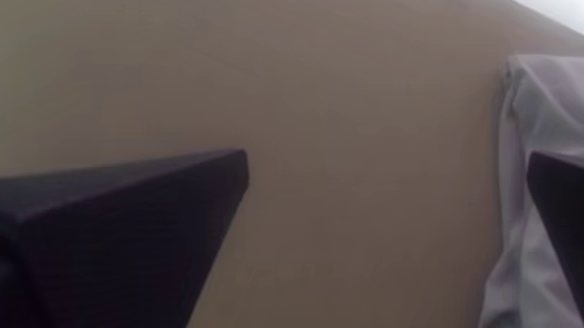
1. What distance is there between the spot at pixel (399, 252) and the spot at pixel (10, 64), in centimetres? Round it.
42 cm
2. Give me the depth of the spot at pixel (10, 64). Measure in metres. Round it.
0.42 m
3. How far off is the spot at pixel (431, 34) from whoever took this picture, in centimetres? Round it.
42 cm
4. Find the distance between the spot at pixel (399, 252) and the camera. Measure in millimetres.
356 mm
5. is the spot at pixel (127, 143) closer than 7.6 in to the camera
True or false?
False
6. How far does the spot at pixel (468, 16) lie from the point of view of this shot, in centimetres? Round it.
43 cm
